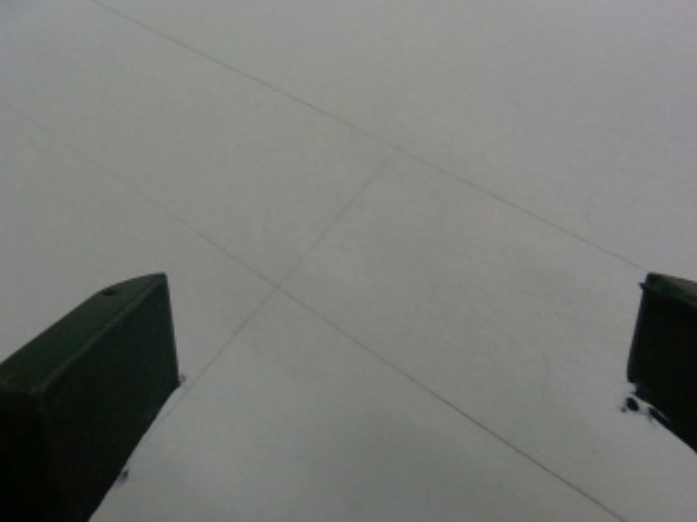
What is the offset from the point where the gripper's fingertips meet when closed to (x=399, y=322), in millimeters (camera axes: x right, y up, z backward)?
(10, -19, -79)

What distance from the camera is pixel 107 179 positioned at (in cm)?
24.0

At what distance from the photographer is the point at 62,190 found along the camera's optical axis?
0.238 metres

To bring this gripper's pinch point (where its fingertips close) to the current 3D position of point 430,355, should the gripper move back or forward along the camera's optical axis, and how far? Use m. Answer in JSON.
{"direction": "forward", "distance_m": 0.072}

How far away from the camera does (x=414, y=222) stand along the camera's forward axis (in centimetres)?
21.4

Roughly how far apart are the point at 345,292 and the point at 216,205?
0.078 m

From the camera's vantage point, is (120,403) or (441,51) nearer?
(120,403)

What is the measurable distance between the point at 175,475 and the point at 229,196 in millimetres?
123

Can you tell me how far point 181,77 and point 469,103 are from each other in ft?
0.536

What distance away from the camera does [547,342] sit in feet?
0.599

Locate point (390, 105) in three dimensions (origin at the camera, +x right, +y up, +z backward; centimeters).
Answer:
(2.3, 8.3, -25.1)

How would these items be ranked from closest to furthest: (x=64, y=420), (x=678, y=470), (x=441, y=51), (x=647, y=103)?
(x=64, y=420), (x=678, y=470), (x=647, y=103), (x=441, y=51)

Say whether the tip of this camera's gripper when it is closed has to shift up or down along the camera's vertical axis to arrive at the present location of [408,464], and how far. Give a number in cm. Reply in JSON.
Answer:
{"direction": "down", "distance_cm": 6.5}

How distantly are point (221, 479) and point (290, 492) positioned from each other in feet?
0.084

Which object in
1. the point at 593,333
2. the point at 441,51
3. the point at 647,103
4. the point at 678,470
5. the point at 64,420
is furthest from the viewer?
the point at 441,51

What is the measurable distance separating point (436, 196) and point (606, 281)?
8.1 centimetres

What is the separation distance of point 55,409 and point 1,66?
320mm

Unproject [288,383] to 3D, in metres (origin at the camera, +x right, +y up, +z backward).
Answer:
(-0.023, -0.047, -0.183)

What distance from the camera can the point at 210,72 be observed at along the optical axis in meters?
0.273

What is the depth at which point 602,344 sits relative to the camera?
18.0cm

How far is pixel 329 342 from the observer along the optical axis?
190 millimetres

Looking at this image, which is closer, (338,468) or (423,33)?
(338,468)

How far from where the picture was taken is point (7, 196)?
0.784 feet

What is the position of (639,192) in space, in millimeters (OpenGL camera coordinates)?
(133, 31, -213)

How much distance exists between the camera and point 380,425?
173 millimetres

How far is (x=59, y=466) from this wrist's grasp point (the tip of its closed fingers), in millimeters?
73

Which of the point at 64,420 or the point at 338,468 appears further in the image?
the point at 338,468
